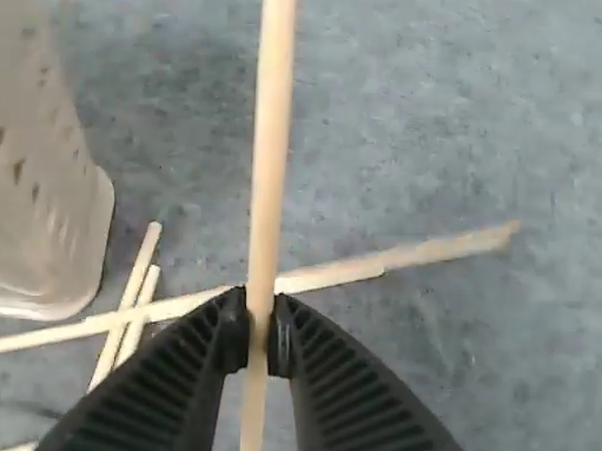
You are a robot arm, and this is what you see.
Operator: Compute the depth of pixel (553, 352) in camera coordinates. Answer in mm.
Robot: 253
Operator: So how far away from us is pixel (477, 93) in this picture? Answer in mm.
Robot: 300
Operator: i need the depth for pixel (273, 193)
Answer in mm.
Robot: 121
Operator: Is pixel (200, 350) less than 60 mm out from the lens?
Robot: no
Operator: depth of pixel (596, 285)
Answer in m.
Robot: 0.269
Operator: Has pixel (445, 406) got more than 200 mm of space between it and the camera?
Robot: yes
